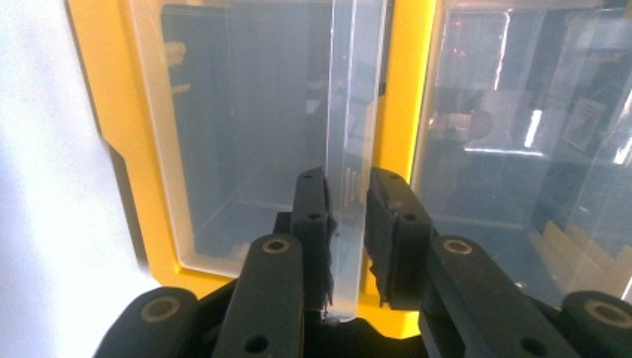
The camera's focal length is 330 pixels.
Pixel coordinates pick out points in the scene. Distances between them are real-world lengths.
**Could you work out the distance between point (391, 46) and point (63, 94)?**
~0.111 m

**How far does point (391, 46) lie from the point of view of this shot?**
I'd estimate 0.086 m.

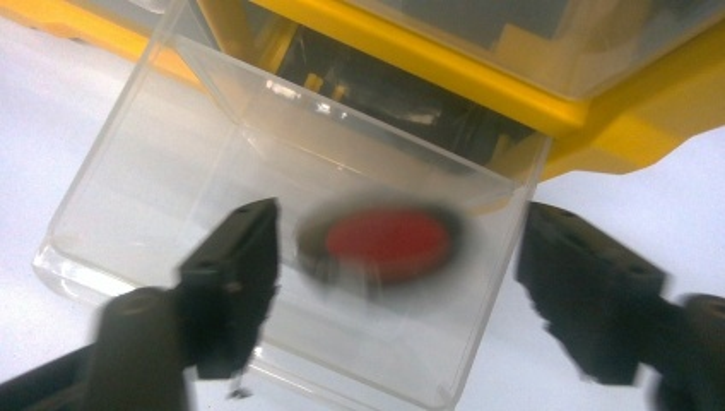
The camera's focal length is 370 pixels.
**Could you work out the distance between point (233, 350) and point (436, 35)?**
~0.084 m

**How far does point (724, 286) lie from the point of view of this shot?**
I'd estimate 0.220 m.

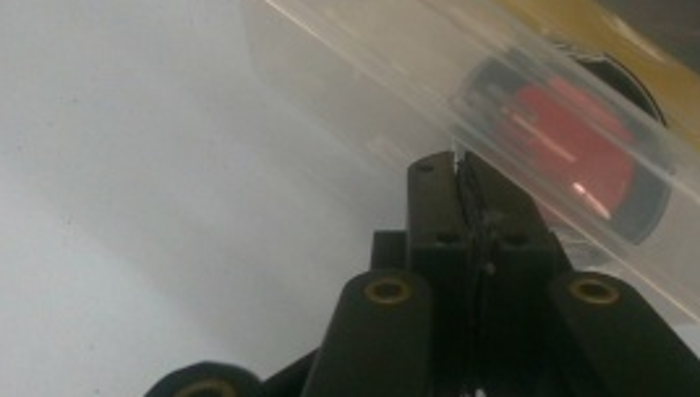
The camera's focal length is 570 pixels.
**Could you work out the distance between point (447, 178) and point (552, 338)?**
~0.038 m

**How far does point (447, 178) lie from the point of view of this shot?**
I'd estimate 0.098 m.

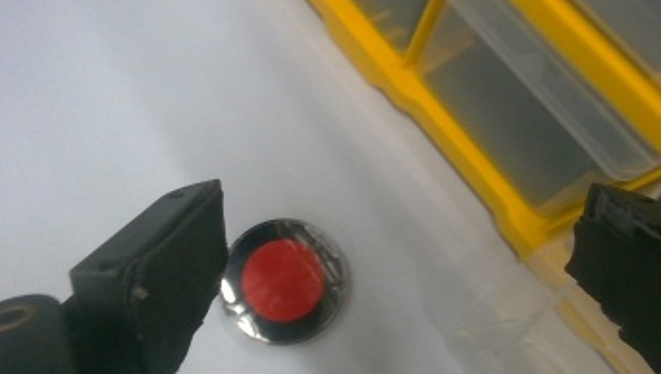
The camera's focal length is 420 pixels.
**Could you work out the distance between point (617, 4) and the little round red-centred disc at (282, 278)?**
~0.178 m

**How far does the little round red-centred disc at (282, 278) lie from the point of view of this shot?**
I'd estimate 0.209 m.

